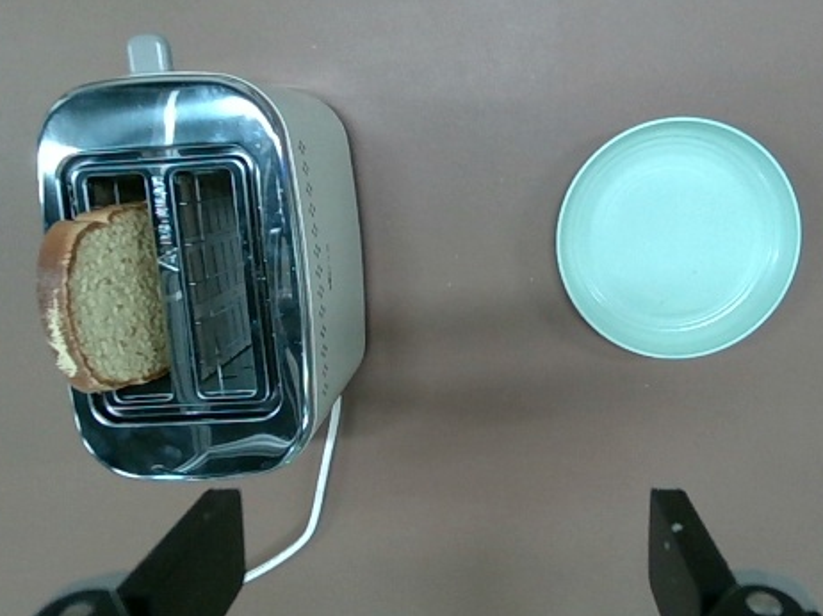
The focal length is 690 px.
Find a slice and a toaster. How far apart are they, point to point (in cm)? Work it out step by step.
Slice: at (100, 298), depth ≈ 38.6 cm
Toaster: at (239, 168), depth ≈ 40.1 cm
Offset in the image plane ≈ 10.5 cm
Depth offset = 40.1 - 38.6 = 1.5 cm
Straight-line distance = sqrt(offset in the image plane^2 + depth offset^2) = sqrt(10.5^2 + 1.5^2) = 10.6 cm
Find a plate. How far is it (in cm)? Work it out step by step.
Location: (677, 225)
Edge pixels: (556, 237), (800, 237)
Size in pixels = 800 - 556 = 244 px
Physical size ≈ 20.0 cm
Depth = focal length * physical size / size in pixels = 690 * 20.0 / 244 = 56.6 cm
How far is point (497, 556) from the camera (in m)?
0.629
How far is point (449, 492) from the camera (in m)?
0.621
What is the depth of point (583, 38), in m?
0.563
